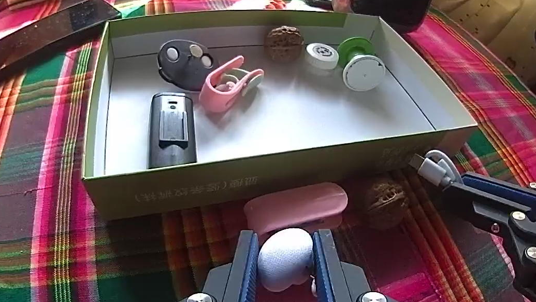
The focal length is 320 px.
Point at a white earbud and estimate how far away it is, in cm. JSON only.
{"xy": [285, 258], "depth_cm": 10.8}
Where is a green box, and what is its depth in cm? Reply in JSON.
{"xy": [305, 129], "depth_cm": 21.0}
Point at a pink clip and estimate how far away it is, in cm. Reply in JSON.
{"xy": [221, 90], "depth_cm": 20.8}
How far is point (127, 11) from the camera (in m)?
0.28
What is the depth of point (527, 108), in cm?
32.1
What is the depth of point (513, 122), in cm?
28.8
